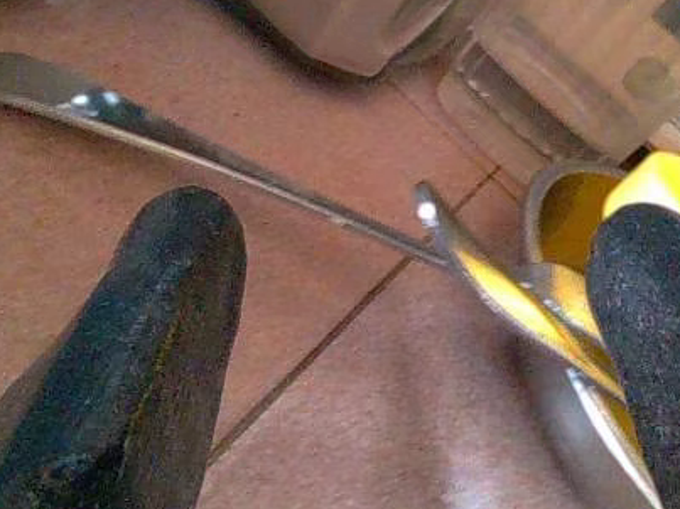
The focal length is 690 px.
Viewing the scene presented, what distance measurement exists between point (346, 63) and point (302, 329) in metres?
0.093

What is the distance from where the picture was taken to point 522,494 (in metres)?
0.161

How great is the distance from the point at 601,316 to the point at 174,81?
132 mm

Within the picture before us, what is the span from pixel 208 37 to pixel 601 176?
0.135 m

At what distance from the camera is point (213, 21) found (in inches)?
8.21

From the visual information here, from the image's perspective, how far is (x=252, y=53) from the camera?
20.9cm

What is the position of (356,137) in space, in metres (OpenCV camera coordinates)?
(0.005, -0.038, 0.213)

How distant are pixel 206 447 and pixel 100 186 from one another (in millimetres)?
83

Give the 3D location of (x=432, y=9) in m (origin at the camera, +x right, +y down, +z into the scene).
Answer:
(0.030, -0.079, 0.209)

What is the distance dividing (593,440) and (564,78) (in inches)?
6.53

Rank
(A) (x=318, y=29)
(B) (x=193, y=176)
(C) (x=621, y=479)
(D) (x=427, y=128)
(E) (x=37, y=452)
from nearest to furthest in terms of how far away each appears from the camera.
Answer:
(E) (x=37, y=452) → (C) (x=621, y=479) → (B) (x=193, y=176) → (A) (x=318, y=29) → (D) (x=427, y=128)

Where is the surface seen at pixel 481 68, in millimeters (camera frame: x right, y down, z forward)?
(54, -71, 251)

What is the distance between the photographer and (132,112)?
15.4 cm

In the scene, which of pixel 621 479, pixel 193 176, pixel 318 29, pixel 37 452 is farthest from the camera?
pixel 318 29

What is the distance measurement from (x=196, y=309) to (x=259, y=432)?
6.4cm

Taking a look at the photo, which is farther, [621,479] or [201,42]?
[201,42]

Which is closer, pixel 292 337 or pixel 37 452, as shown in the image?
pixel 37 452

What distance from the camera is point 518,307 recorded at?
131 mm

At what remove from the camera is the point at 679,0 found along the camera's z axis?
253 mm

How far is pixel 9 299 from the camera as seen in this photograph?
12.4cm

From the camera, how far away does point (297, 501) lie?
0.131m

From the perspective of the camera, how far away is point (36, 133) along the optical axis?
0.148 metres
